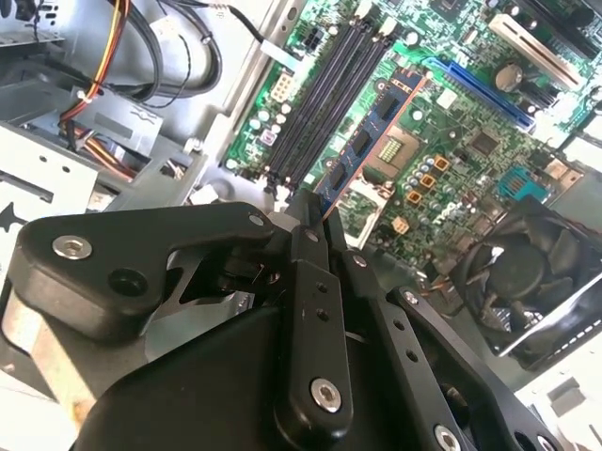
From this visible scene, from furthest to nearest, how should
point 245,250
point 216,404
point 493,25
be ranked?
point 493,25
point 245,250
point 216,404

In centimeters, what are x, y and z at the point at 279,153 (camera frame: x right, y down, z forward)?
(-1.7, -6.0, 31.1)

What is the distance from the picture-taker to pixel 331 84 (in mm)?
285

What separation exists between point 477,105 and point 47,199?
30.5 cm

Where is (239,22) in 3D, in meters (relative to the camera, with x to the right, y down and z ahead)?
(-0.046, -0.154, 0.279)

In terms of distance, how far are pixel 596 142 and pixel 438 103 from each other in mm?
128

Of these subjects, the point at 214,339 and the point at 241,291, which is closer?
the point at 214,339

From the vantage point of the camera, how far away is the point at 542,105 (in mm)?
292

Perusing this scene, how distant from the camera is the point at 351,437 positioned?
64mm

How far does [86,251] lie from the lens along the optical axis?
6.9 centimetres

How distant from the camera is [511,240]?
11.10 inches

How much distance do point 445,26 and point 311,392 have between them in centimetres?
29.1

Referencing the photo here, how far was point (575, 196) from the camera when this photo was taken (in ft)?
0.935

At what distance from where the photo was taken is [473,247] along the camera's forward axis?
315 mm

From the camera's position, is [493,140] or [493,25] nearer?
[493,25]

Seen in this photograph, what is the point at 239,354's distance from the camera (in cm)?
7.1

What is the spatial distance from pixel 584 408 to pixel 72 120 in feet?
1.473
